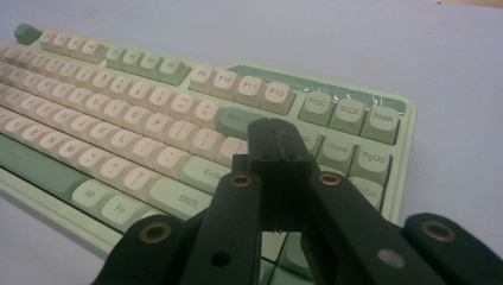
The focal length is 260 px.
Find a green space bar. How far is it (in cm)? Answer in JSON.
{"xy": [51, 175], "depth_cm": 15.7}
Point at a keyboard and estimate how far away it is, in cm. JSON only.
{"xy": [126, 118], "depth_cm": 17.4}
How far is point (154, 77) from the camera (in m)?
0.198
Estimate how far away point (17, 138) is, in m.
0.179
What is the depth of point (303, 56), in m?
0.246
